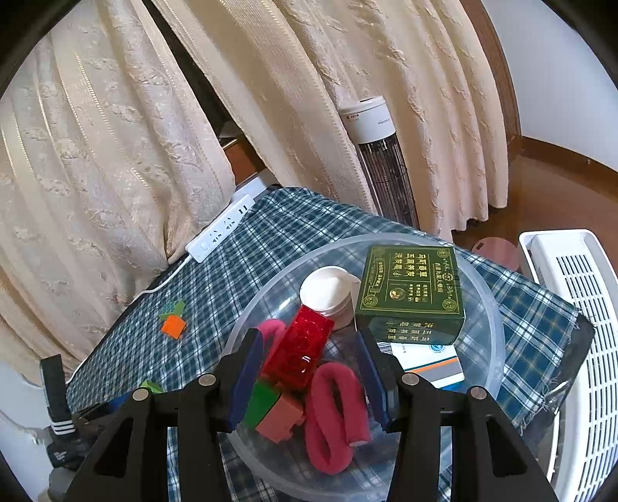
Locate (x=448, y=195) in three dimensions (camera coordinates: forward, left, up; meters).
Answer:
(0.895, -0.605, 0.256)

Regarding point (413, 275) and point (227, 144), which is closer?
point (413, 275)

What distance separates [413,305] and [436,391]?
0.217 ft

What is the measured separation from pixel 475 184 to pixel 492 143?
251mm

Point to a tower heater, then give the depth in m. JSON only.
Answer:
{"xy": [381, 162], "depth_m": 0.564}

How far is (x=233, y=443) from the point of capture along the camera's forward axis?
0.124 meters

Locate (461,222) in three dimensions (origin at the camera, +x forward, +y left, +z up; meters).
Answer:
(1.040, -0.775, 0.164)

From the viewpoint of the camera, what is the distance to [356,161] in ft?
1.688

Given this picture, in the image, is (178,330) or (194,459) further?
(178,330)

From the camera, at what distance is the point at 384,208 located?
0.649 meters

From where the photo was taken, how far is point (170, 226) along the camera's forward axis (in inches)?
20.64

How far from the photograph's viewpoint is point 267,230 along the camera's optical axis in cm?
42.4

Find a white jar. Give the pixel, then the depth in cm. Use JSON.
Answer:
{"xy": [328, 294], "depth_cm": 21.2}

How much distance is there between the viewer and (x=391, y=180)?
2.003 feet

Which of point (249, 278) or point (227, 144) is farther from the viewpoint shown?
point (227, 144)

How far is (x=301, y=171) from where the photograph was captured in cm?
59.9

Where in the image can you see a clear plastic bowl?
(497, 328)

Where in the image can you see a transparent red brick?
[299, 348]

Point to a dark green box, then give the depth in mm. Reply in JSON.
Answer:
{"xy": [412, 294], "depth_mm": 131}

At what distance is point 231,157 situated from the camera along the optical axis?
0.548 metres

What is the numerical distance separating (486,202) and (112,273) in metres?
1.552

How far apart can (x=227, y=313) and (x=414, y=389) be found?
273mm

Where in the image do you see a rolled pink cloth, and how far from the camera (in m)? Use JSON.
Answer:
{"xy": [332, 417], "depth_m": 0.123}
